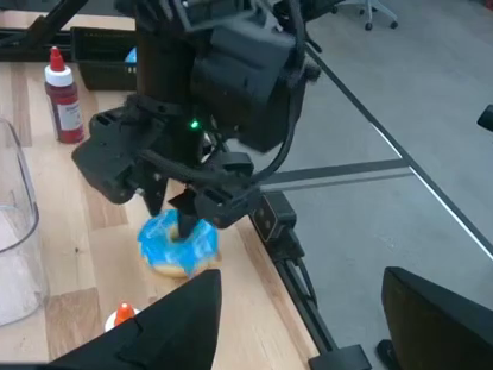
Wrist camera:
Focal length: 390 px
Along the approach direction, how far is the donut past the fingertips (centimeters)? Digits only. 25.4
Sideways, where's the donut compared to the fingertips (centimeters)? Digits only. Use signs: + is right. -10.5
